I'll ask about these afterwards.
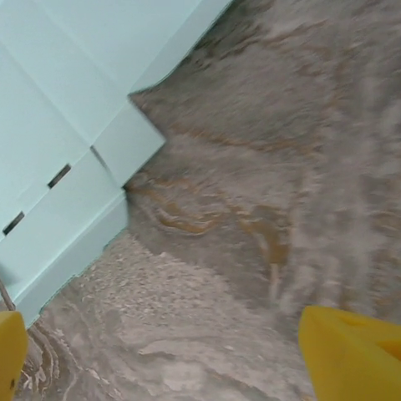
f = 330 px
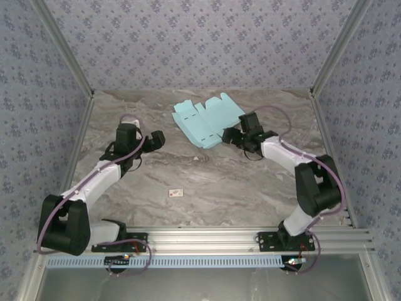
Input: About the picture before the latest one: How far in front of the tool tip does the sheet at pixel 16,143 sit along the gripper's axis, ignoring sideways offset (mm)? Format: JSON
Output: {"estimate_mm": 158}
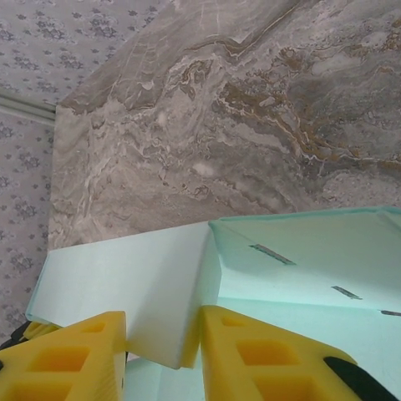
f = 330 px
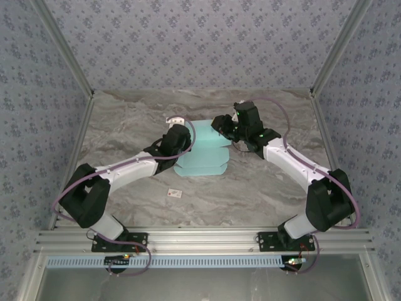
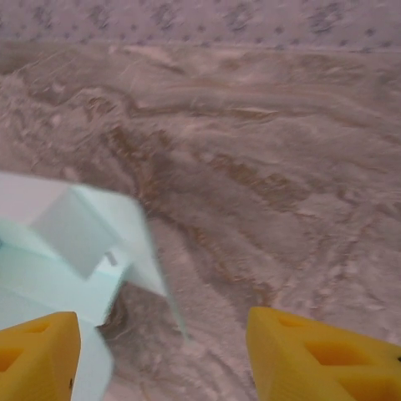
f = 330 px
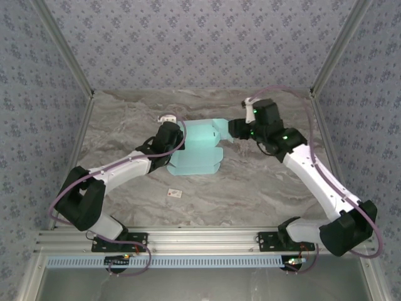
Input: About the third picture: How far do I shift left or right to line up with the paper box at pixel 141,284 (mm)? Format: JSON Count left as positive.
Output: {"left_mm": 7}
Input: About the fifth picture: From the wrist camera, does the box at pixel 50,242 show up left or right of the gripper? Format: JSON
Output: {"estimate": "left"}
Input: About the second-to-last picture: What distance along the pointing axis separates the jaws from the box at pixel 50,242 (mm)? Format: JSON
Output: {"estimate_mm": 85}
